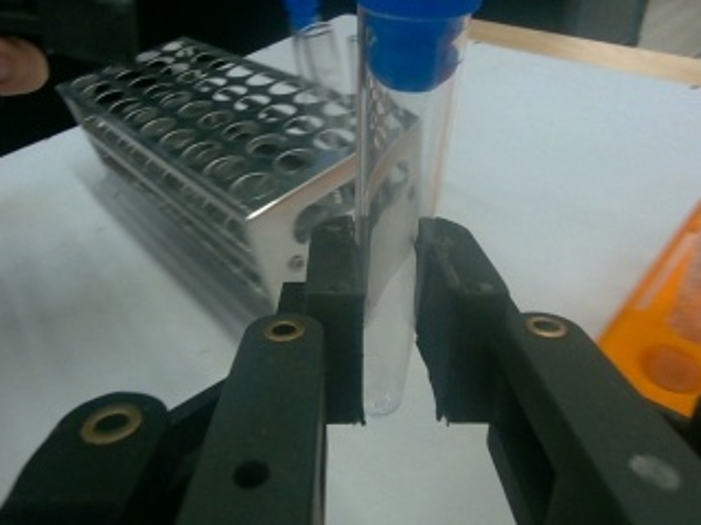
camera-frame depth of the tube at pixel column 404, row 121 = 6 cm.
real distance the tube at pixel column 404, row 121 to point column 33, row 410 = 24 cm.
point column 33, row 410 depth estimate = 22 cm.
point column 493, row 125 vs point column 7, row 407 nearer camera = Point column 7, row 407.
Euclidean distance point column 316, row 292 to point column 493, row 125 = 32 cm.
